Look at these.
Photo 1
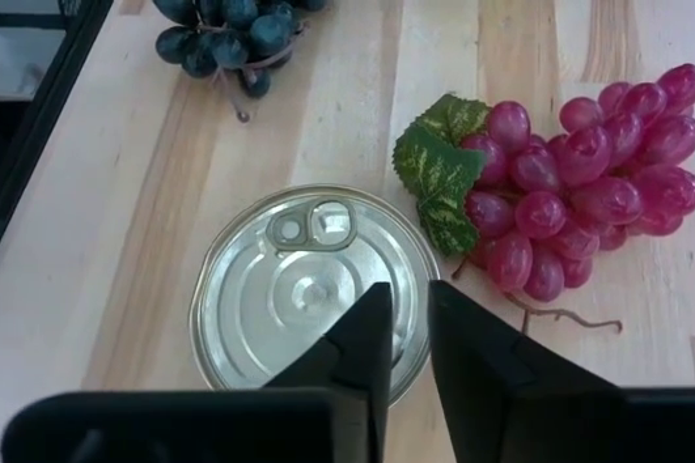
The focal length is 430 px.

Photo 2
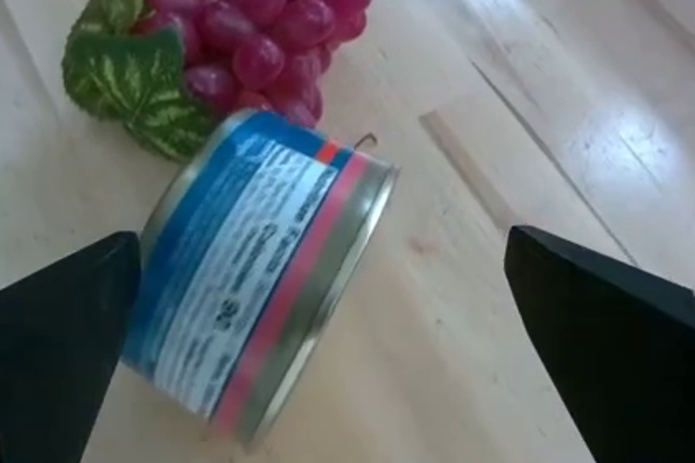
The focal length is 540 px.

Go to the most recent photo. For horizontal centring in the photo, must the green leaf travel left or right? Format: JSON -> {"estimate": "right"}
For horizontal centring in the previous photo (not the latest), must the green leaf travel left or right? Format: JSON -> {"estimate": "left"}
